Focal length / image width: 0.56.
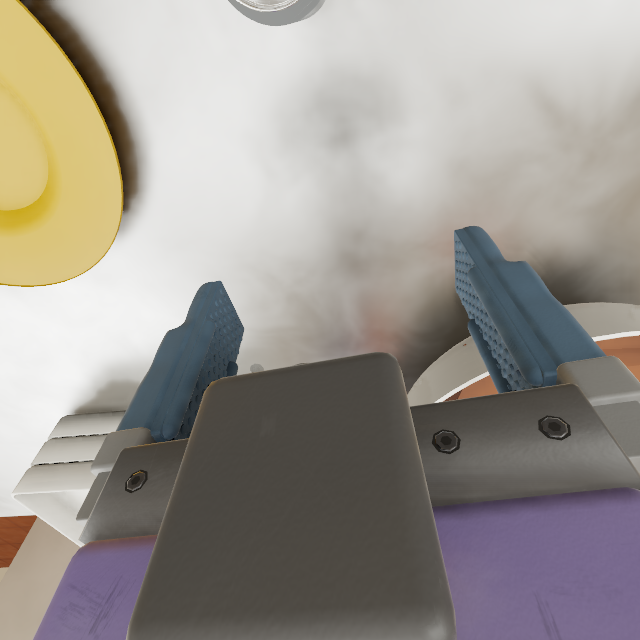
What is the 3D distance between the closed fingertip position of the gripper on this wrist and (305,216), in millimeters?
125

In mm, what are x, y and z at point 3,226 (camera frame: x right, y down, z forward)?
(-219, -65, 258)

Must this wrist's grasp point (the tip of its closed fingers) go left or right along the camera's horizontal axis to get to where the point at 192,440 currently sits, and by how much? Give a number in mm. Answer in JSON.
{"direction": "left", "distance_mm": 26}

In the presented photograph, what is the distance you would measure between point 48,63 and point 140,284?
0.501 ft

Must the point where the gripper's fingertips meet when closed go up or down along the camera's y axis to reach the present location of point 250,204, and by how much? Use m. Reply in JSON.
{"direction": "up", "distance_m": 0.066}

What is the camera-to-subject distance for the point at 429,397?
0.269 metres

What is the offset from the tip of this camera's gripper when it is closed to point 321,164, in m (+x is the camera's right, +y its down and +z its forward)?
(-0.007, -0.086, 0.086)

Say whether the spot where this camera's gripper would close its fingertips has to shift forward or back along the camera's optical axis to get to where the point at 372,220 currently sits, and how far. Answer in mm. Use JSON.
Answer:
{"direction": "forward", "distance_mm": 111}

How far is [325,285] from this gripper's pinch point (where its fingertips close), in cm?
14.7

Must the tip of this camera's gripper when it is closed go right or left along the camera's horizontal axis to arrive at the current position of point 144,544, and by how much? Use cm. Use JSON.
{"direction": "left", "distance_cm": 3.8}

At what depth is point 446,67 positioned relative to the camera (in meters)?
0.210

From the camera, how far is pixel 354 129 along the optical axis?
0.230 metres

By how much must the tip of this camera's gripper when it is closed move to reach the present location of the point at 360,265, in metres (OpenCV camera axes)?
(0.024, -0.027, 0.134)

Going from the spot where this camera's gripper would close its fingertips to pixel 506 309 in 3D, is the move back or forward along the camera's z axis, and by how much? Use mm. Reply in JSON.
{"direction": "back", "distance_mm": 56}

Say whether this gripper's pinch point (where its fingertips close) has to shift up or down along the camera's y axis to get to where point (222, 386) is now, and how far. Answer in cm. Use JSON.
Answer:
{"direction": "down", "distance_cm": 2.6}

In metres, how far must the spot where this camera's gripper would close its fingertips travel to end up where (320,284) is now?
0.147

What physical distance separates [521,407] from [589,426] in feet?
0.033

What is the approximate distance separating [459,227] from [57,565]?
2.875 m

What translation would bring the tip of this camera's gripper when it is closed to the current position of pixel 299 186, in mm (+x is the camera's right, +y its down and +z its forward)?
(-22, -75, 95)

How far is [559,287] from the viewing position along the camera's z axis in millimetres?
303
